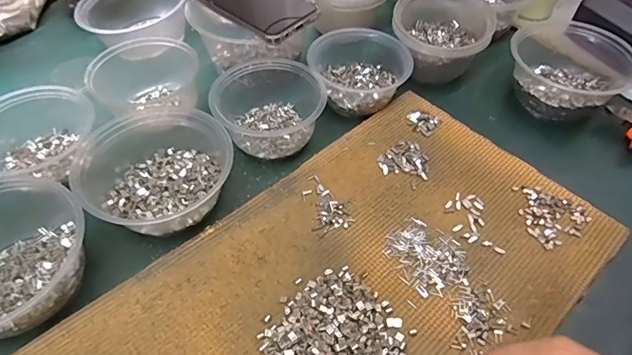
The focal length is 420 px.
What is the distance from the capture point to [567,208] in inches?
15.49

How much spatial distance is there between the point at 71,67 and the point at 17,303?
32.4cm

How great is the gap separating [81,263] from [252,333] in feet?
0.496

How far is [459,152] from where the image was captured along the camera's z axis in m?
0.445

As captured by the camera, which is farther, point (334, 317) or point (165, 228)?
point (165, 228)

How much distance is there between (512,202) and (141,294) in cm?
34.5

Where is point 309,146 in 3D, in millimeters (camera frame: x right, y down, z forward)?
(-7, -34, 463)

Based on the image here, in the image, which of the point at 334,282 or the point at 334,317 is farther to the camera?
the point at 334,282

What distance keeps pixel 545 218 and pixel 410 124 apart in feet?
0.553

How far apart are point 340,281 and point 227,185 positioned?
0.157 metres

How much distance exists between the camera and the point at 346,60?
0.536 meters

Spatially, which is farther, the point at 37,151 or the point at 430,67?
the point at 430,67

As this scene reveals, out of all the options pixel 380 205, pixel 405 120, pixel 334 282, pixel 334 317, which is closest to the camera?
pixel 334 317

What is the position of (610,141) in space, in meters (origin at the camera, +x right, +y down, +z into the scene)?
(0.340, -0.042, 0.476)

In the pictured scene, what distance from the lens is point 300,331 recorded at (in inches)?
12.35

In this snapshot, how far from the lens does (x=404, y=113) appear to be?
48.2 cm

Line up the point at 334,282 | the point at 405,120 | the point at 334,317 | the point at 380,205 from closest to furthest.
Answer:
the point at 334,317
the point at 334,282
the point at 380,205
the point at 405,120

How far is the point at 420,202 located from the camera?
0.404 meters

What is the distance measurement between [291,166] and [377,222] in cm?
11.5

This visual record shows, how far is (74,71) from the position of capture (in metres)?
0.530

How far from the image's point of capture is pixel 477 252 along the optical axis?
0.367 meters

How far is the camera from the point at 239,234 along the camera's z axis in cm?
38.5

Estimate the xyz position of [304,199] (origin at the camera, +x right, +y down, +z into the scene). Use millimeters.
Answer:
(-11, 22, 409)
